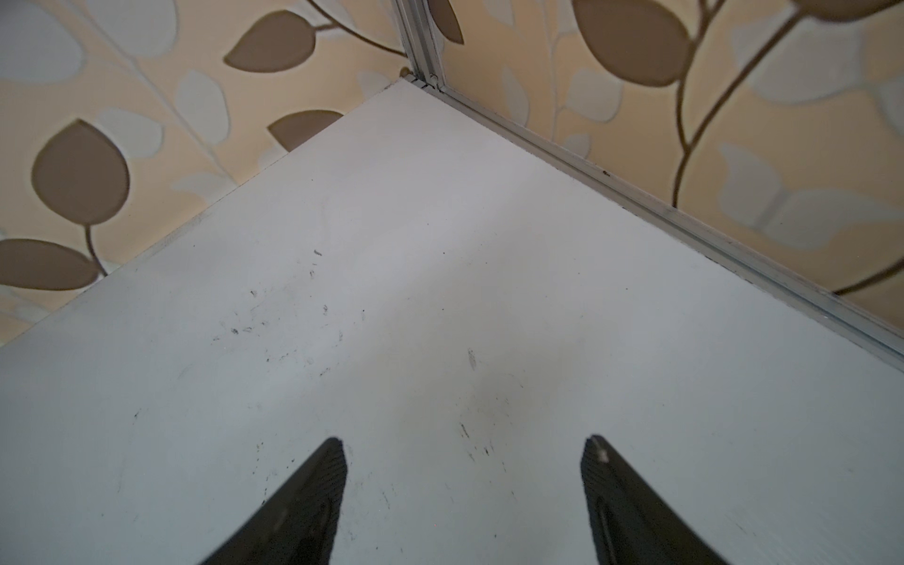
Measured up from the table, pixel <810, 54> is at 3.4 inches.
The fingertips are 4.4 inches off the table.
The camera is 8.5 inches above the table.
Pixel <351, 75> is 0.9 inches above the table.
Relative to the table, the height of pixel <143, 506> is 0.0 inches.
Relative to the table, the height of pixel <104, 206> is 1.9 inches.
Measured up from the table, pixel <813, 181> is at 0.8 inches.
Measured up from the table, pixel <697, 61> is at 2.7 inches.
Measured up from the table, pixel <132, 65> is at 5.3 inches.
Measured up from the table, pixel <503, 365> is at 0.0 inches.
